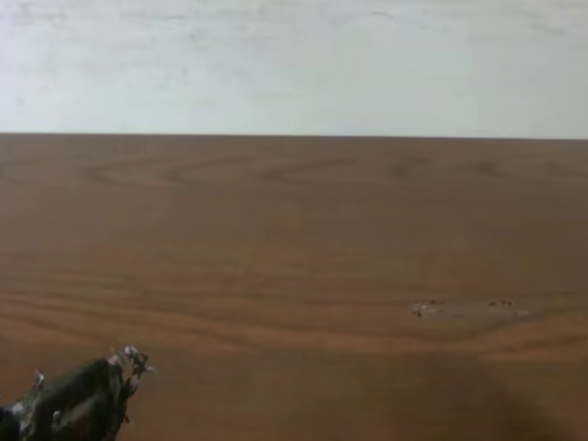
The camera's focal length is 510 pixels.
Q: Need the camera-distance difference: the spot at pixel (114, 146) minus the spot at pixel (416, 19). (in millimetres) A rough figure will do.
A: 107 mm behind.
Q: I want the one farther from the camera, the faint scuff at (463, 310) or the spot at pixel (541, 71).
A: The spot at pixel (541, 71) is more distant.
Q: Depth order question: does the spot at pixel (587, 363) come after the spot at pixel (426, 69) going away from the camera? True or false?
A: False.
